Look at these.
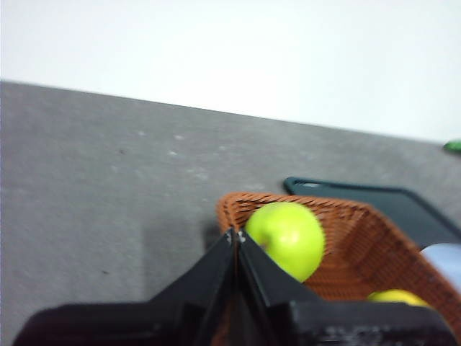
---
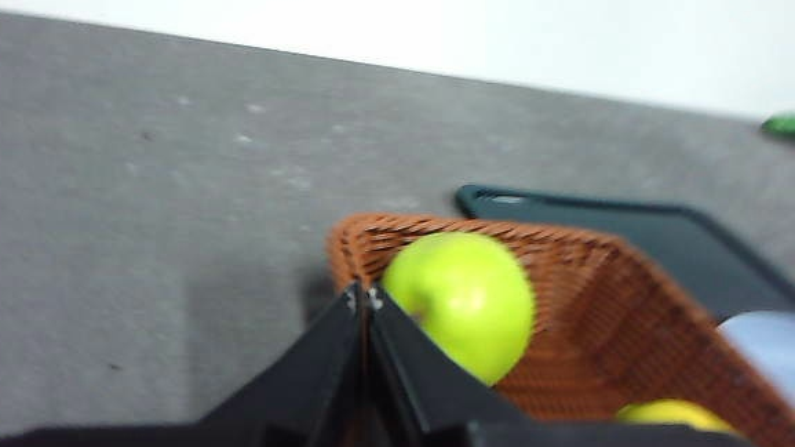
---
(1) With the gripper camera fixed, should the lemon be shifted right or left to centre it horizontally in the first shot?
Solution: Left
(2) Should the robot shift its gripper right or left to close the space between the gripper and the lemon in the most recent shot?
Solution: Right
